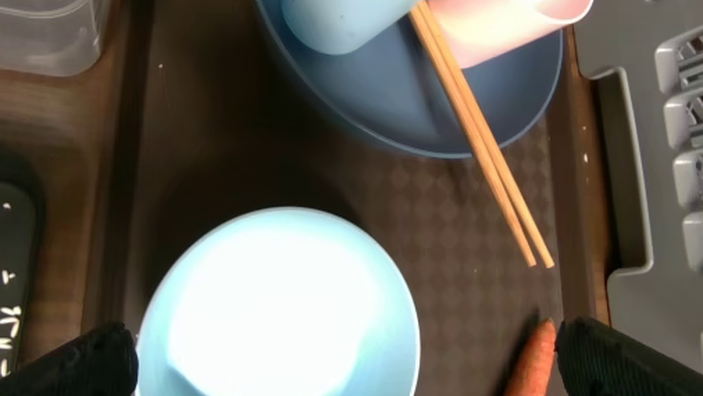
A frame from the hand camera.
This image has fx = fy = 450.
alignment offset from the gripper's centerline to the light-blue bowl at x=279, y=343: 3.1cm left / 9.6cm down.
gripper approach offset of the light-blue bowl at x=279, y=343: 9.5cm.
